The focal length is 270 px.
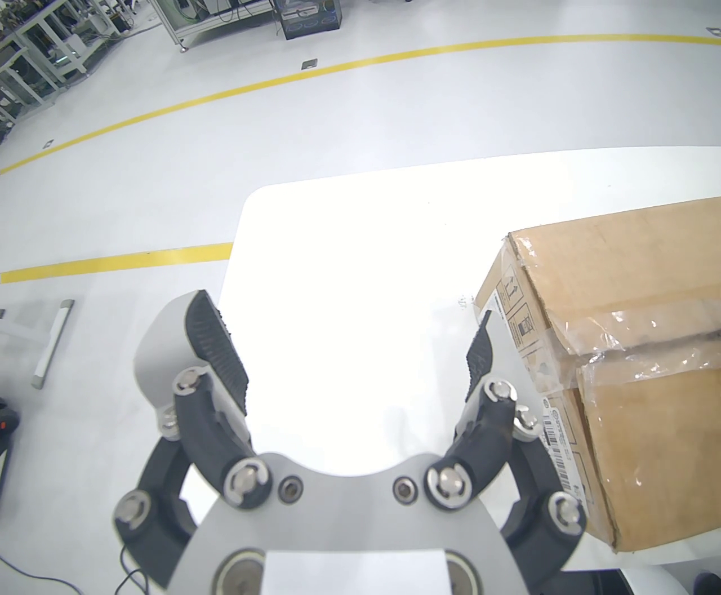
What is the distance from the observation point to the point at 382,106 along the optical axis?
5.363 feet

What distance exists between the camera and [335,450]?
349mm

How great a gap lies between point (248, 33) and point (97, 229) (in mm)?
2378

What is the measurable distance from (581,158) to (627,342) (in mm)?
437

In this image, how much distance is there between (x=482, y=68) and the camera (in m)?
1.647

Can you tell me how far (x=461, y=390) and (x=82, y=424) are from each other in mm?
1606

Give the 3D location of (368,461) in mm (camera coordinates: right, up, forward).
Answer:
(23, -202, 336)

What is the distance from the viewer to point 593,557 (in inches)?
9.80

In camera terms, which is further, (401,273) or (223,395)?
(401,273)

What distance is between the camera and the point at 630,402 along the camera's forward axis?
0.557 ft

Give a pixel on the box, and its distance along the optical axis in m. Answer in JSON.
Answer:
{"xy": [625, 338], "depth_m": 0.185}

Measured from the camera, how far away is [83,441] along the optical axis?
3.542 ft

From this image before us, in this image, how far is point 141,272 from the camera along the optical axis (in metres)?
1.415

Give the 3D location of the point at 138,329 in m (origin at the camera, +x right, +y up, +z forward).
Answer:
(-1.033, -0.132, 1.268)

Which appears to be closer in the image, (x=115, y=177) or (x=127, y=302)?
(x=127, y=302)

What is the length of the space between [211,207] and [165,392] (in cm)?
171.6

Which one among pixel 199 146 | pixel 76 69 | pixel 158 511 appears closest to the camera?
pixel 158 511

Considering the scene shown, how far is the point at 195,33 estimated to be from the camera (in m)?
2.632
